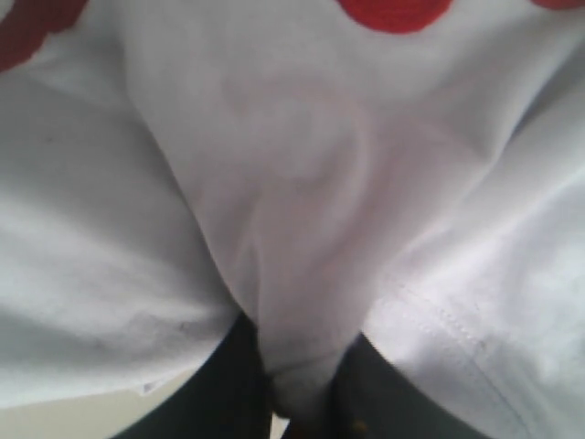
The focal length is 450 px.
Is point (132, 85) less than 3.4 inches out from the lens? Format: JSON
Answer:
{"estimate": false}
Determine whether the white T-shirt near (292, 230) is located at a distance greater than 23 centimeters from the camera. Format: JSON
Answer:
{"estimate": false}
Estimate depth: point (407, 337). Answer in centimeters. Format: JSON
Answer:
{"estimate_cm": 13.7}
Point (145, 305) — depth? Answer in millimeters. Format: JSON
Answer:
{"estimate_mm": 120}
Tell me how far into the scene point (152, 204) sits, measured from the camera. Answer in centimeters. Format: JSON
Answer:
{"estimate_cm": 11.6}
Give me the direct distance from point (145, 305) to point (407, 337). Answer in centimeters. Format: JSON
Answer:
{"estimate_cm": 7.7}
